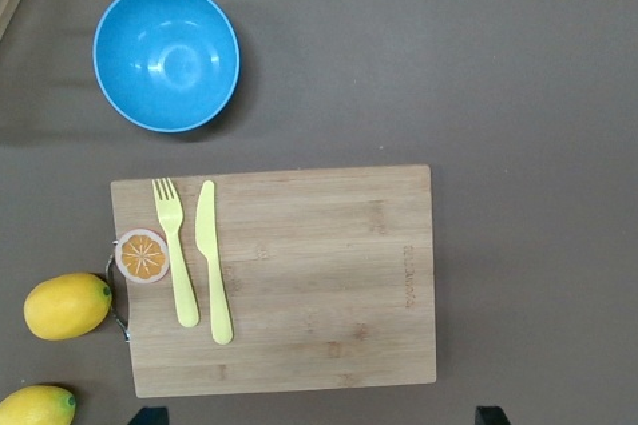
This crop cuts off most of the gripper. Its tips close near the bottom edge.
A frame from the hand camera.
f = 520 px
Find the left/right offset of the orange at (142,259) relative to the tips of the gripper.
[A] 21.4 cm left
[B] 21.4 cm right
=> [A] 21.4 cm left
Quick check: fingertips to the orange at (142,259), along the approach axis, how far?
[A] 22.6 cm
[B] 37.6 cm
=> [B] 37.6 cm
